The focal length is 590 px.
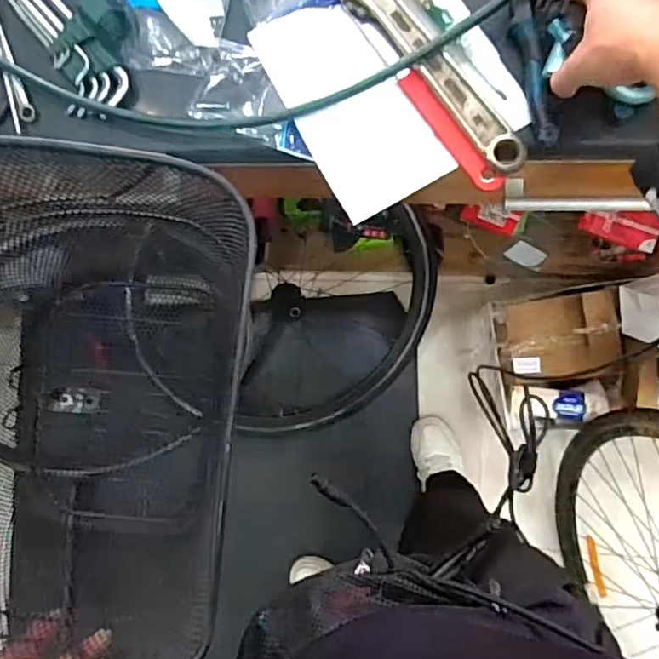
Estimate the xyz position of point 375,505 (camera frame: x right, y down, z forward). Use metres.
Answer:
(0.110, 0.414, 1.384)

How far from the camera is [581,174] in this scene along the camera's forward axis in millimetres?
638

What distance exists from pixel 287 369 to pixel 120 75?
859 millimetres

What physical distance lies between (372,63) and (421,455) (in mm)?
956

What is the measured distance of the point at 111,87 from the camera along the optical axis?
0.60m

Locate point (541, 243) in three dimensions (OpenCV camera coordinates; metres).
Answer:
(0.454, -0.185, 1.256)

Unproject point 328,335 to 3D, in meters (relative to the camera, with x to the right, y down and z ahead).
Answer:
(-0.003, 0.013, 1.379)

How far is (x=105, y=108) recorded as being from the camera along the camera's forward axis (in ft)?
1.94

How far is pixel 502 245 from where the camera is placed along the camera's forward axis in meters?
1.25

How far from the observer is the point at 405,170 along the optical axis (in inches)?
21.61

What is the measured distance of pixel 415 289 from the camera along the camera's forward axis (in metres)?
1.33

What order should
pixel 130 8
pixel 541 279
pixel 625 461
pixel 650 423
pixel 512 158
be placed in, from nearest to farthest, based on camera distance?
pixel 512 158
pixel 130 8
pixel 650 423
pixel 625 461
pixel 541 279

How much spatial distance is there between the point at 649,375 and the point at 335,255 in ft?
2.15

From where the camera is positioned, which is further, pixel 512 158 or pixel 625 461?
pixel 625 461

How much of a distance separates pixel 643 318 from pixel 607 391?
193mm

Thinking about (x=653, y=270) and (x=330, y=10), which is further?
(x=653, y=270)

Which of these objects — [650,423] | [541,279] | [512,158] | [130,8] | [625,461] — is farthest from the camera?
[541,279]

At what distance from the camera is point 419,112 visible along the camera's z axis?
0.55 m

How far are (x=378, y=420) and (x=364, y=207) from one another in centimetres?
91.9

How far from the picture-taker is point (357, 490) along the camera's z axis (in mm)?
1387

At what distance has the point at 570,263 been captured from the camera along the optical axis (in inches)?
50.66

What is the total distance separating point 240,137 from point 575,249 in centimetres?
93.1

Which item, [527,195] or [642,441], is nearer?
[527,195]
